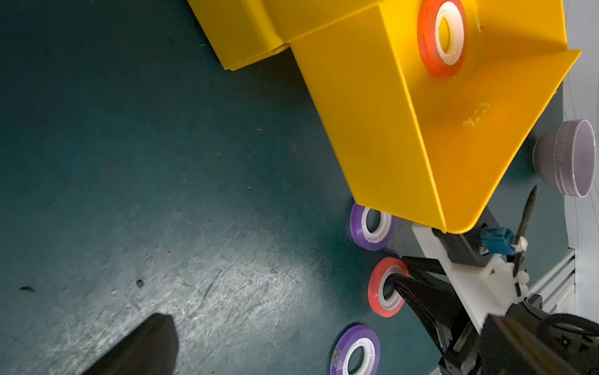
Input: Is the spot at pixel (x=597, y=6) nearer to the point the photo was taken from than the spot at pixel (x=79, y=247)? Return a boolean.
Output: false
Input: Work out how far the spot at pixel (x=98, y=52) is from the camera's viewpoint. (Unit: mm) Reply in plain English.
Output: Depth: 173 millimetres.
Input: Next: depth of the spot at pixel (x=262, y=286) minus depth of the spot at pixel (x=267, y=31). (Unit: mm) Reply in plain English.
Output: Roughly 95 millimetres farther from the camera.
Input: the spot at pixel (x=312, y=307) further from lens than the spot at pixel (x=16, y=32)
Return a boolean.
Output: true
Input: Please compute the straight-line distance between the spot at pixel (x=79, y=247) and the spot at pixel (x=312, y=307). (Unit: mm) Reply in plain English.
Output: It comes to 163 millimetres.
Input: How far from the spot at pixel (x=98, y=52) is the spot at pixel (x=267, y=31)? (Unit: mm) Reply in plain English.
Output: Somewhere around 93 millimetres.
